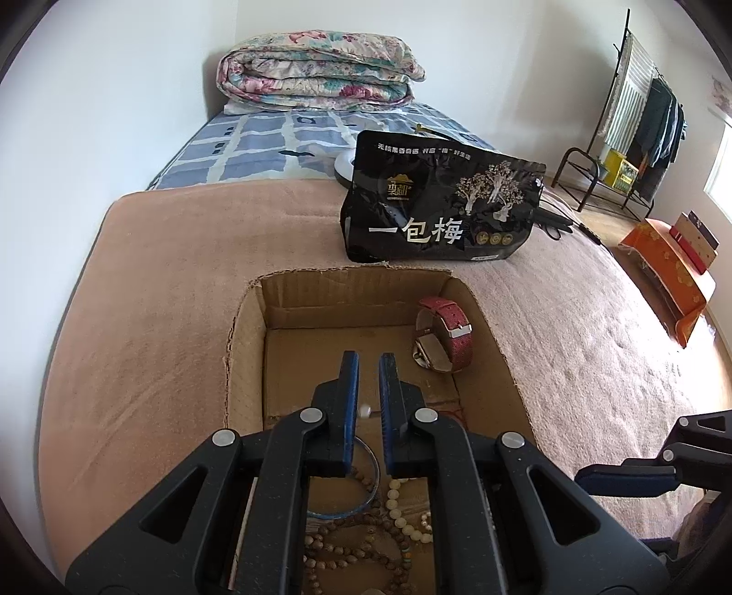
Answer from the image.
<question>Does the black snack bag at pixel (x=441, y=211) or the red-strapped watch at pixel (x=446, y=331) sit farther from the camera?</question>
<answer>Depth comparison of the black snack bag at pixel (x=441, y=211) and the red-strapped watch at pixel (x=446, y=331): the farther is the black snack bag.</answer>
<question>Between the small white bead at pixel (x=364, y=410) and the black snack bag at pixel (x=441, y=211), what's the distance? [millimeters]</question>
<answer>The Euclidean distance from the small white bead at pixel (x=364, y=410) to the black snack bag at pixel (x=441, y=211) measures 213 millimeters.</answer>
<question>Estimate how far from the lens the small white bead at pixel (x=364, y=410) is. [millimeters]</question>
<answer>By my estimate, the small white bead at pixel (x=364, y=410) is 196 millimeters from the camera.</answer>
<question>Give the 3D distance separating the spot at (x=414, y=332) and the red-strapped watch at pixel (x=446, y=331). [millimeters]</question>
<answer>Going straight from the spot at (x=414, y=332) to the red-strapped watch at pixel (x=446, y=331) covers 60 millimeters.</answer>
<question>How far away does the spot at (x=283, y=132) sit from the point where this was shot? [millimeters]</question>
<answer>From the viewpoint of this photo, the spot at (x=283, y=132) is 637 millimeters away.</answer>
